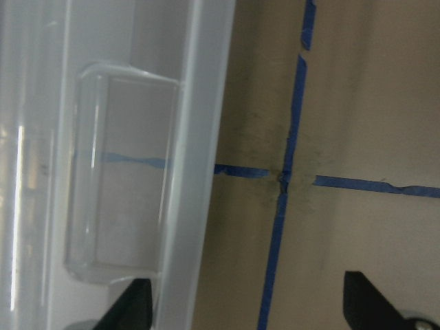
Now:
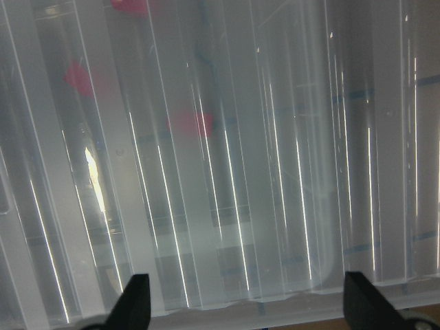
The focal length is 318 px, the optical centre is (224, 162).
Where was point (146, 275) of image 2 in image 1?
on the gripper
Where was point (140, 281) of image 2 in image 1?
on the gripper
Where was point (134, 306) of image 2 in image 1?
on the gripper
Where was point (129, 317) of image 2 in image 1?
on the gripper
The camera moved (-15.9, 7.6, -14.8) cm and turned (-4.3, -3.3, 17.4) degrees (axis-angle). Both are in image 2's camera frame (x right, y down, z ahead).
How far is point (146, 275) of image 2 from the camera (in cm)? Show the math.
Same point in image 1: it moves with the camera, so can't triangulate
Depth by eye ≈ 14.3 cm
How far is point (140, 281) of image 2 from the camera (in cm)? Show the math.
Same point in image 1: it moves with the camera, so can't triangulate
Depth by eye ≈ 13.6 cm
